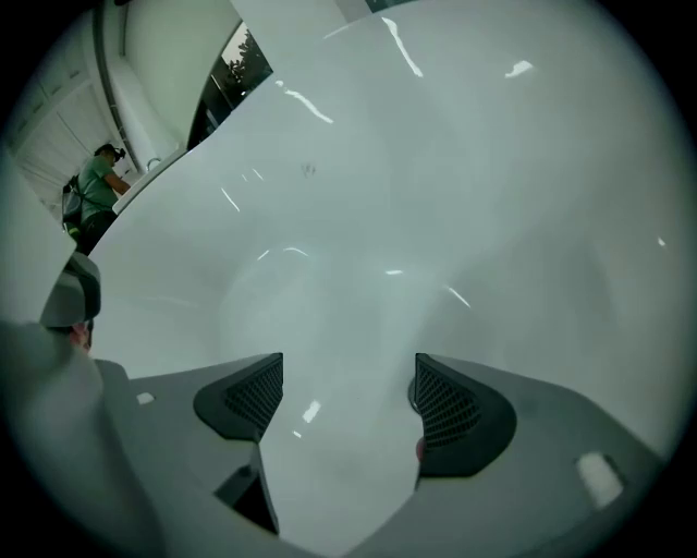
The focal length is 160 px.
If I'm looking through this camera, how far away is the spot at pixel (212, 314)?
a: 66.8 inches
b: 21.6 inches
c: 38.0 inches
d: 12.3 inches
b
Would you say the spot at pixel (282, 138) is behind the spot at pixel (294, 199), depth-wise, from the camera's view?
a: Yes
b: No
b
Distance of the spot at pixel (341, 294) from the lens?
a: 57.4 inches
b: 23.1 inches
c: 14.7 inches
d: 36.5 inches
c
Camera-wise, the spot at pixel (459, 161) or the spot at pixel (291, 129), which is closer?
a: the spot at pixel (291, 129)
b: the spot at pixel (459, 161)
b
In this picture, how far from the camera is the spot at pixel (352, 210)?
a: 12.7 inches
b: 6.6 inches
a
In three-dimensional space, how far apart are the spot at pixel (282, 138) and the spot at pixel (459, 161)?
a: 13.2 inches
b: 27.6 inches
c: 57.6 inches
a
